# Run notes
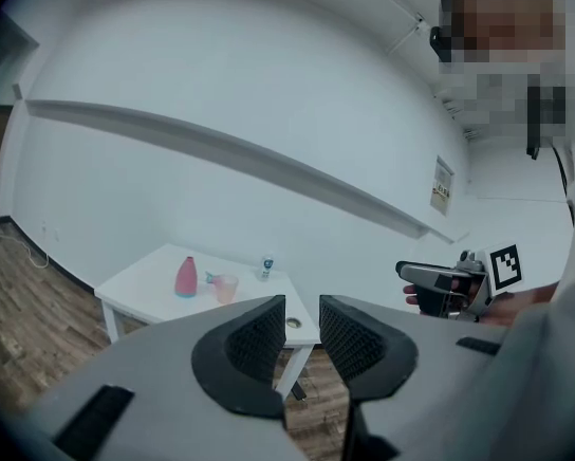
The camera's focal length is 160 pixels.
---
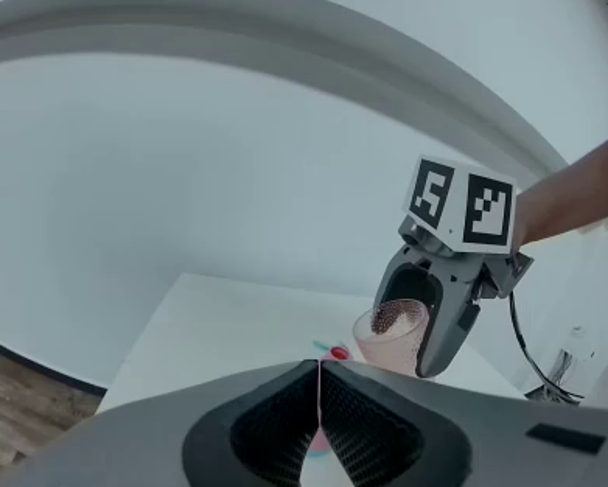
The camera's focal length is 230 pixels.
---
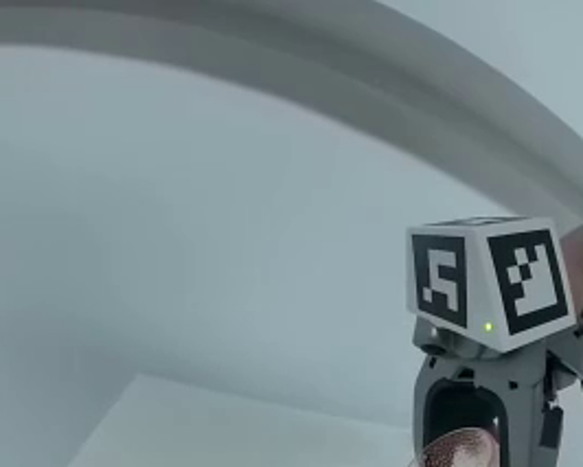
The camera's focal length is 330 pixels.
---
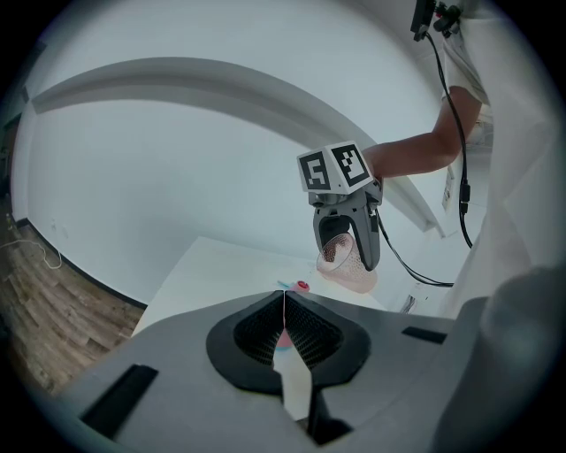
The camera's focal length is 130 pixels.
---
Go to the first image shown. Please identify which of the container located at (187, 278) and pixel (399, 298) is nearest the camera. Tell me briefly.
The container located at (187, 278), by the look of it.

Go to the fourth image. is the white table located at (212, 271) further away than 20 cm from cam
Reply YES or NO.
YES

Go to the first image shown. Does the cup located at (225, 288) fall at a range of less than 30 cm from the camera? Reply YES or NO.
NO

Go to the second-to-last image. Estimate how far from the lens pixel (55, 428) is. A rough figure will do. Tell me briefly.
Its depth is about 58 cm.

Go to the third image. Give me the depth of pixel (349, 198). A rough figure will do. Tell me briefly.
Maybe 68 cm.

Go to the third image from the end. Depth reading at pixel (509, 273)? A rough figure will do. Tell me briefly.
I'd estimate 20 cm.

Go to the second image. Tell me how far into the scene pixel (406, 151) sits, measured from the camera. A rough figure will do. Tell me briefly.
Looks like 68 cm.

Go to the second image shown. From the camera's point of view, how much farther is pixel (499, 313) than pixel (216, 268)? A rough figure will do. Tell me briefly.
Just about 29 cm.

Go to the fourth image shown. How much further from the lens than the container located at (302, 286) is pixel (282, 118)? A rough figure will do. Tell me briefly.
by 33 cm

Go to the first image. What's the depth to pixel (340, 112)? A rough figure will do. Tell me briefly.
I'd estimate 92 cm.

